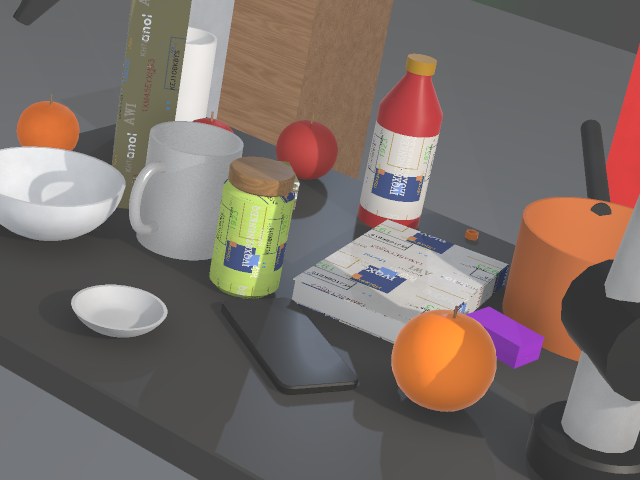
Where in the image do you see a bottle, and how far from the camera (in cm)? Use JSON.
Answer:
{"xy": [402, 148], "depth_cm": 137.2}

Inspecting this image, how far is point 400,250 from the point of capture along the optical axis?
1314 millimetres

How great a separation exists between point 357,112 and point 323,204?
7.041 ft

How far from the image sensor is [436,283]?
125.9cm

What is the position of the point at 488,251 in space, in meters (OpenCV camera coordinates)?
(0.175, 0.012, 1.409)

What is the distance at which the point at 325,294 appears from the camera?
1206mm

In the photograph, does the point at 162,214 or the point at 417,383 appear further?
the point at 162,214

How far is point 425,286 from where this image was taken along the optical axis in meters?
1.249

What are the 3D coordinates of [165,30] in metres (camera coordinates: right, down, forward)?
(-0.145, -0.196, 1.272)

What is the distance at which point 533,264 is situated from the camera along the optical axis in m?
1.221

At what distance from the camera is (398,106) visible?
1364 millimetres

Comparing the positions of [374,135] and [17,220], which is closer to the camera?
[17,220]

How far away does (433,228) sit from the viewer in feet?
4.723

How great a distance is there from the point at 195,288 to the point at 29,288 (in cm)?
14.7

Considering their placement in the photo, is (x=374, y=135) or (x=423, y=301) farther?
(x=374, y=135)

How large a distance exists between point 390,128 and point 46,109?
1.162 ft

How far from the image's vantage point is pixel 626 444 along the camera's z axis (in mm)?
1011

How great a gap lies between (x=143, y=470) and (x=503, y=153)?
2.226 m

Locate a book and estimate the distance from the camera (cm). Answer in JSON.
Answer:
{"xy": [397, 280], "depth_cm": 125.0}
